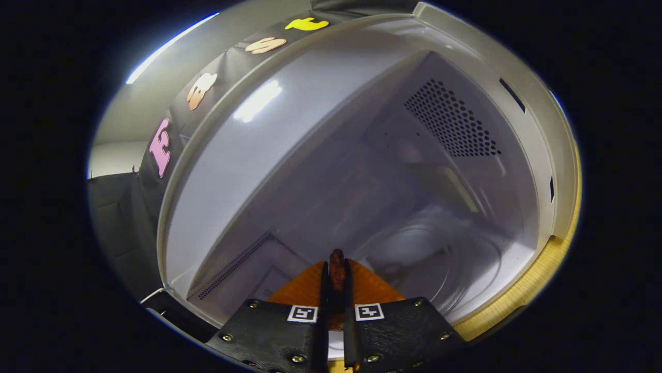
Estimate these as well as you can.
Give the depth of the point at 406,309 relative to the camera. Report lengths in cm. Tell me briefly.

Its depth is about 5.6 cm.

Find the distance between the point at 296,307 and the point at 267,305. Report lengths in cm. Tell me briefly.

That's roughly 1.5 cm.

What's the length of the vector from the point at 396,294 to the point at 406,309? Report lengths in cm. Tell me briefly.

Around 2.3 cm, point to point.

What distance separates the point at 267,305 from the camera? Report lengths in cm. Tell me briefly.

The depth is 6.2 cm.

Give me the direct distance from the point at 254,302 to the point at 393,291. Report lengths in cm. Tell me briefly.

It's about 7.9 cm.

